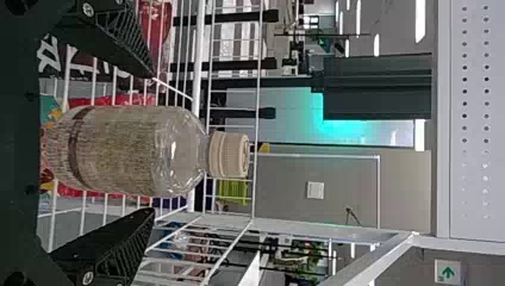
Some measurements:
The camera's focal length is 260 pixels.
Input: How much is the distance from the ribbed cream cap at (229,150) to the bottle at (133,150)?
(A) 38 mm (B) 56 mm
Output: (B)
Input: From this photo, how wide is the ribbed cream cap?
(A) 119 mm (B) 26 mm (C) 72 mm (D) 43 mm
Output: (B)
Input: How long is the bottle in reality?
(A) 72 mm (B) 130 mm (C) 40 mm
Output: (B)
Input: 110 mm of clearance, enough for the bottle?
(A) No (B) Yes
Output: (B)
